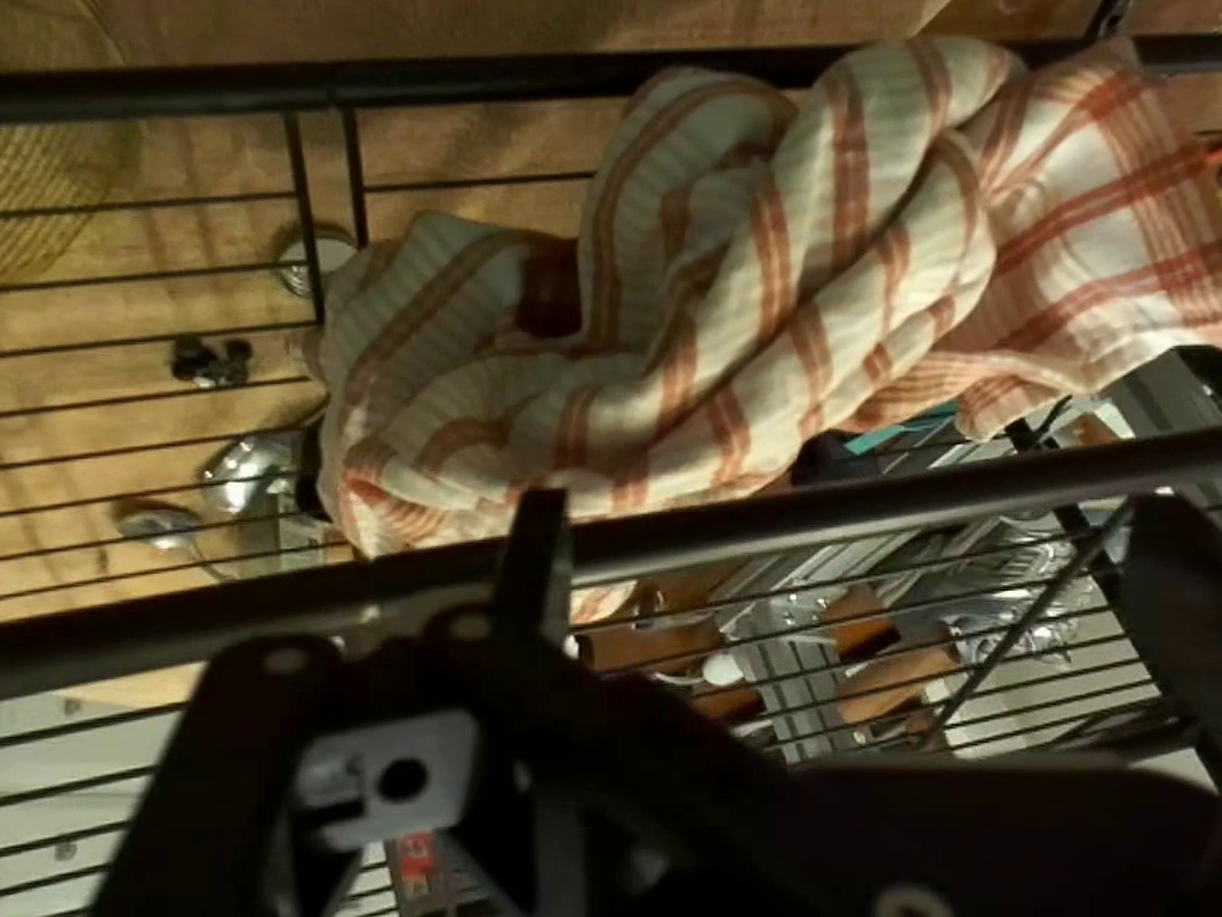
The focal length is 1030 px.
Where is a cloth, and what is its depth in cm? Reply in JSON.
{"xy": [873, 253], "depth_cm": 27.4}
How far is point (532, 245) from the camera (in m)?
0.340
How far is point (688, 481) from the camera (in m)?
0.271
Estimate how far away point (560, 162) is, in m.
0.525
